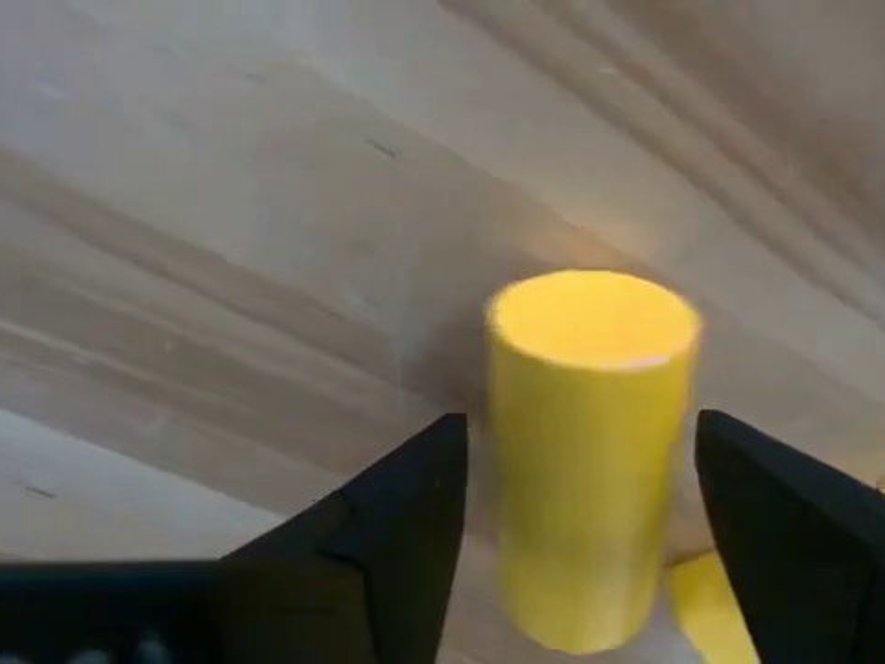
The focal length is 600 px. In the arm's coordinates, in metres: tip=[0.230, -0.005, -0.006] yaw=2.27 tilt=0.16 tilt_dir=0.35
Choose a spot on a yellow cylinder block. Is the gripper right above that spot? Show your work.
Yellow cylinder block: pixel (590, 443)
Spot straight below the gripper: (591, 435)
Error right in the picture: about -0.001 m
Error up in the picture: about 0.013 m
Picture right, in the arm's axes = (cos(yaw), sin(yaw)) = (cos(2.27), sin(2.27)) = (-0.644, 0.765)
Picture up, in the arm's axes = (-sin(yaw), cos(yaw)) = (-0.765, -0.644)
Move = error right * picture right + error up * picture up = -0.001 * (-0.644, 0.765) + 0.013 * (-0.765, -0.644) = (-0.009, -0.009) m
Target = tip + move = (0.230, -0.005) + (-0.009, -0.009) = (0.221, -0.014) m
Distance to move = sqrt((-0.009)^2 + (-0.009)^2) = 0.013 m
Lined up (within 0.02 m)? 0.013 < 0.02, so yes
